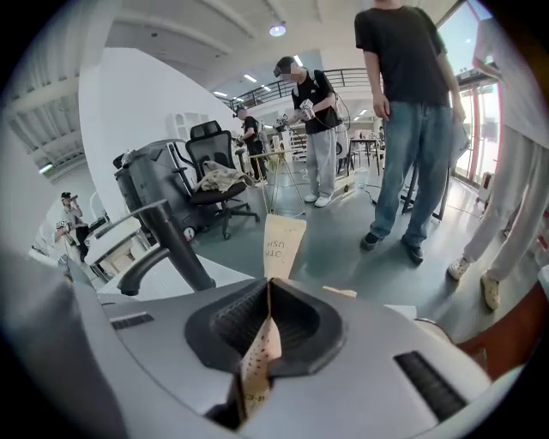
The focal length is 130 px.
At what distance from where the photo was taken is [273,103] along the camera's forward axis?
13.804 ft

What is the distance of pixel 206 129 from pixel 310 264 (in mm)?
1660

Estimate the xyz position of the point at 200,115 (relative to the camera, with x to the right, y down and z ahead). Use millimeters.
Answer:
(-1606, -2248, 2233)

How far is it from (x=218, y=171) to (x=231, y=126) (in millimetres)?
3039

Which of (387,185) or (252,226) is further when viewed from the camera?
(252,226)

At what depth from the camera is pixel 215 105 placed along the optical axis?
262.8 centimetres

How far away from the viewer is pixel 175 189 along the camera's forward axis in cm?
110.3

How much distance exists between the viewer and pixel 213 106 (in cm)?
255.0

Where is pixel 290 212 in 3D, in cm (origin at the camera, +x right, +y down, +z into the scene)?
(20.1, -4.5, 145.5)

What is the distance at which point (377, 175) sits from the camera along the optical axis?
208.2 centimetres

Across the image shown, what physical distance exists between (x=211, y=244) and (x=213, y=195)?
48.6 centimetres

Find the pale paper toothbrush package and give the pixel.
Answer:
[279,244]

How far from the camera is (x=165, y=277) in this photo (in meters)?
0.249

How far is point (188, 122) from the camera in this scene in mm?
2005

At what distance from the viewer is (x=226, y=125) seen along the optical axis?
3077mm

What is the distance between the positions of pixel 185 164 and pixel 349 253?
1733 mm

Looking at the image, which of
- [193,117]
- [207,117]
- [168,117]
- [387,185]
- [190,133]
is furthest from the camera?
[207,117]

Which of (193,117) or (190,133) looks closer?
(190,133)
